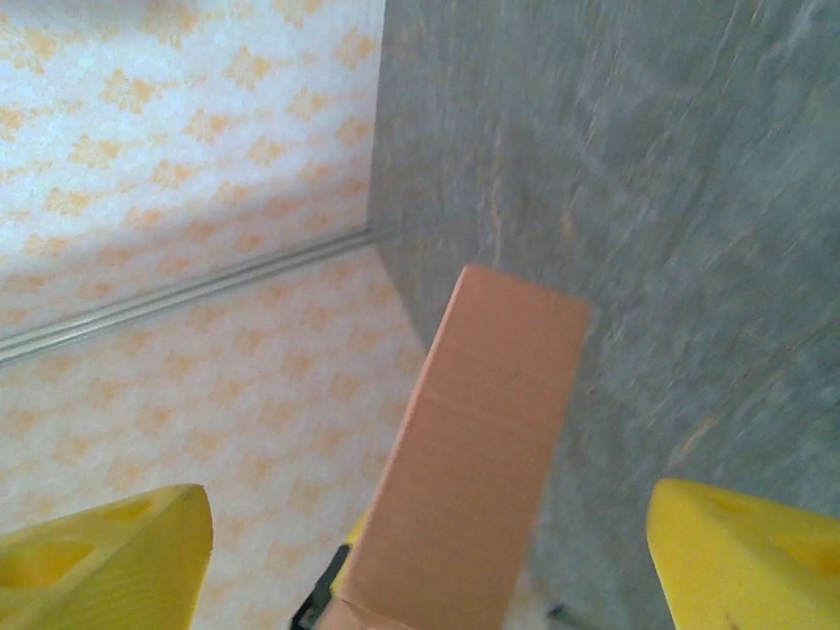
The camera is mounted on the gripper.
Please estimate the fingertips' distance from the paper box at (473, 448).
4.6 cm
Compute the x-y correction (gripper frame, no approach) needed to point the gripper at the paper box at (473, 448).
right 1.2 cm, then down 2.1 cm
